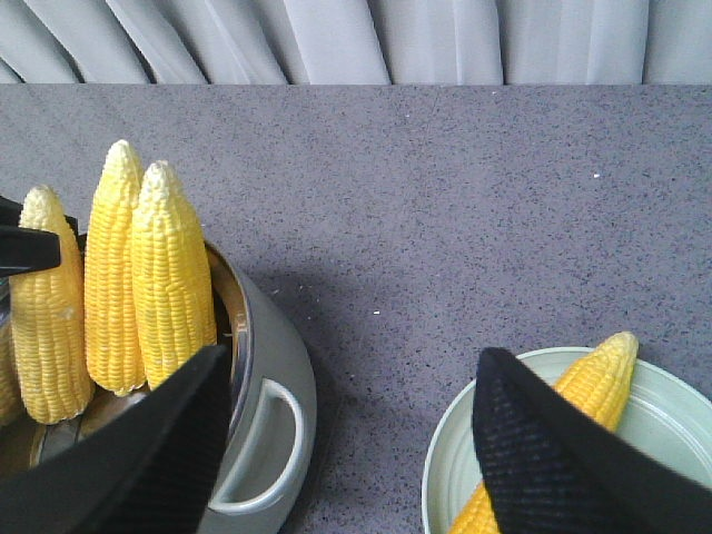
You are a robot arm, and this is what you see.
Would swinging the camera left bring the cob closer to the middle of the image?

yes

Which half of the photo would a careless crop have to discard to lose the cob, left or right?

left

